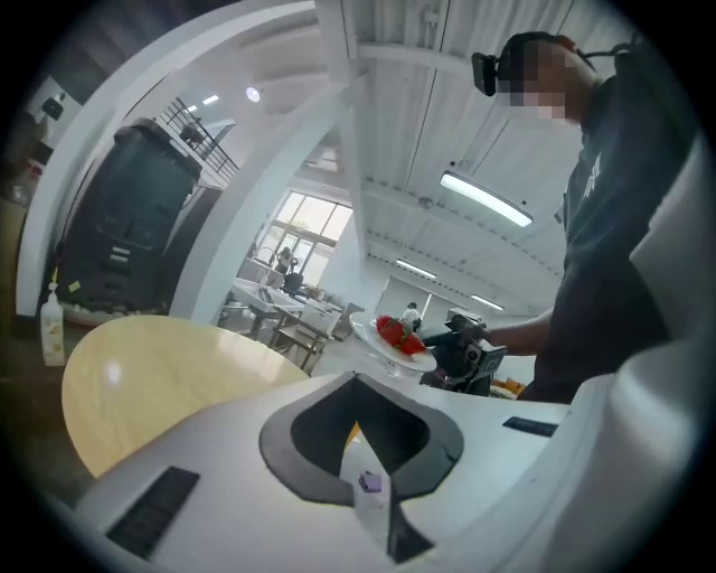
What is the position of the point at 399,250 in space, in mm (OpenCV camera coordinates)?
(1015, -918, 4132)

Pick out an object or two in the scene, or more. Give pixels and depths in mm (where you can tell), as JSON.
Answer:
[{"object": "table", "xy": [157, 368]}, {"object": "plate", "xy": [394, 347], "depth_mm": 237}]

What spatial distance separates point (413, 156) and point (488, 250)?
2.19m

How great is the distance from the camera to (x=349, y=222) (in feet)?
16.59

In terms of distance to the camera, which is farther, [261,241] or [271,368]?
[261,241]

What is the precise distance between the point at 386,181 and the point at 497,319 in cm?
491.5

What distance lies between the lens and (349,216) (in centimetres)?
506.3

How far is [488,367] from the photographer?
230 millimetres

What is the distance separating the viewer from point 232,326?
1.34m

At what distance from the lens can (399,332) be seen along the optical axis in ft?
0.80

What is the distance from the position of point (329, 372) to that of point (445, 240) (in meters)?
3.10

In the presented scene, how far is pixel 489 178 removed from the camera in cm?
143.6

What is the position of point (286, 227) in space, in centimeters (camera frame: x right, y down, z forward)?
(-244.1, -198.4, 527.1)

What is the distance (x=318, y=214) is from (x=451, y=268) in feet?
14.14

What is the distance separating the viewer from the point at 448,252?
346.6 cm

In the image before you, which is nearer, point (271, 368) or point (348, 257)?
point (271, 368)

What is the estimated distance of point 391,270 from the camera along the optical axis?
4.72m

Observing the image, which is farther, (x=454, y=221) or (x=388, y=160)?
(x=454, y=221)
